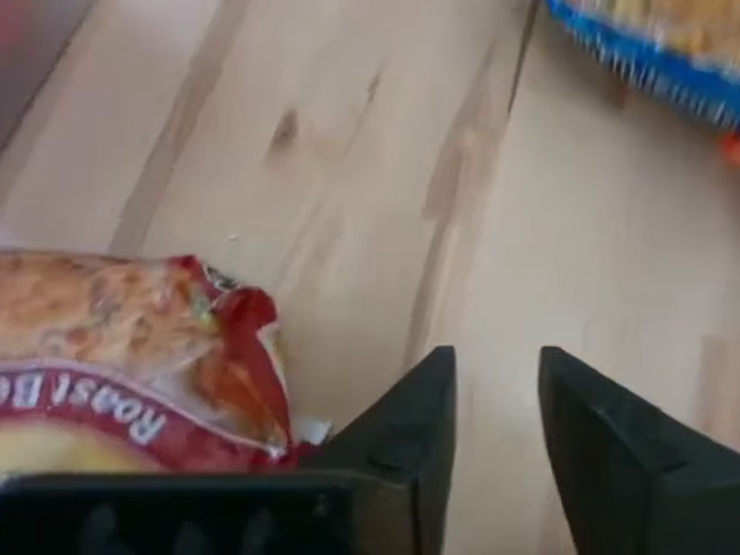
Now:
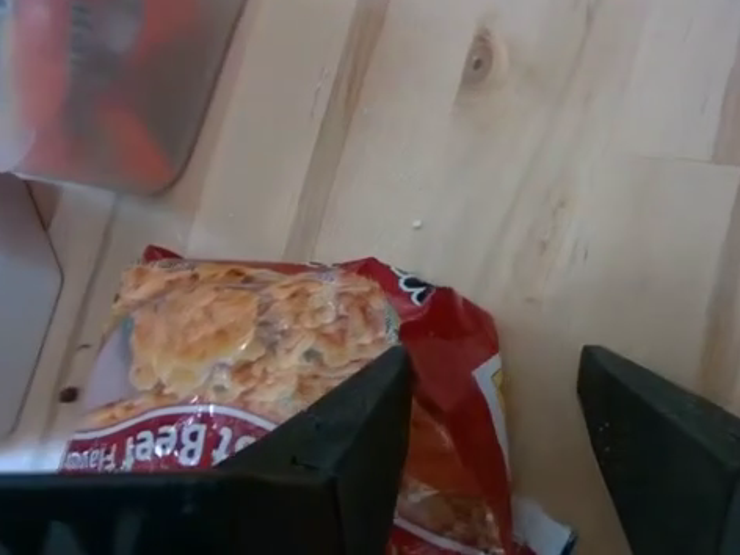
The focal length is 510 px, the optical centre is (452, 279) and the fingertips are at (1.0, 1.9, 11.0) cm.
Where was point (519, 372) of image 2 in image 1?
[300, 337]
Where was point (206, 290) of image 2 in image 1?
[32, 273]
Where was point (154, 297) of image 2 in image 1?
out of view
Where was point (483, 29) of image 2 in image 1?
[290, 112]
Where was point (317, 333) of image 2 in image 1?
[146, 308]
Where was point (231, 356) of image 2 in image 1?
[64, 324]
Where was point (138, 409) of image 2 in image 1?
out of view
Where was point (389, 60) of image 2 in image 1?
[215, 118]
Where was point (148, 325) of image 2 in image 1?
out of view
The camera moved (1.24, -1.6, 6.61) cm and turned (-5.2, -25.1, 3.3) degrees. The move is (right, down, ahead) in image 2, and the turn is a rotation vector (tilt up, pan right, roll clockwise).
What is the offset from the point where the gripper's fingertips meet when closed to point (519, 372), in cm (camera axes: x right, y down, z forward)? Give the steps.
Match in image 1: (300, 337)
Lens distortion: small
Corrected for the turn = (300, 337) rotated by (5.2, 25.1, -3.3) degrees = (531, 291)
Disparity in y = 291 − 372 = -81 px
Pixels from centre = 291 − 279 = 12 px
Depth = (focal length × move down − pixels from centre × move ahead) / disparity = (510 × (-1.6) − 12 × 6.61) / (-81) = (-816 − 79.32) / (-81) = -895.32 / (-81) = 11.1 cm
Right of the camera = (x − centre x) × depth / focal length = (519 − 452) × 11.1 / 510 = 1.5 cm
Down from the camera = (y − centre y) × depth / focal length = (372 − 279) × 11.1 / 510 = 2.0 cm
Offset = (right, down, depth) − fingertips = (1.5, 2.0, 11.1) − (1.0, 1.9, 11.0) = (0.5, 0.1, 0.1) cm
Between the fingers? yes
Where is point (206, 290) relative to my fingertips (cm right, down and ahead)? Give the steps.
Match in image 1: (32, 273)
Lens distortion: small
Corrected for the turn = (32, 273) rotated by (5.2, 25.1, -3.3) degrees = (320, 246)
Disparity in x = 320 − 206 = 114 px
Pixels from centre = 320 − 452 = -132 px
Depth = (focal length × move right − pixels from centre × move ahead) / disparity = (510 × 1.24 − (-132) × 6.61) / 114 = (632.4 − (-872.52)) / 114 = 1504.92 / 114 = 13.2 cm
Right of the camera = (x − centre x) × depth / focal length = (206 − 452) × 13.2 / 510 = -6.4 cm
Down from the camera = (y − centre y) × depth / focal length = (290 − 279) × 13.2 / 510 = 0.3 cm
Offset = (right, down, depth) − fingertips = (-6.4, 0.3, 13.2) − (1.0, 1.9, 11.0) = (-7.4, -1.6, 2.2) cm
Between the fingers? no
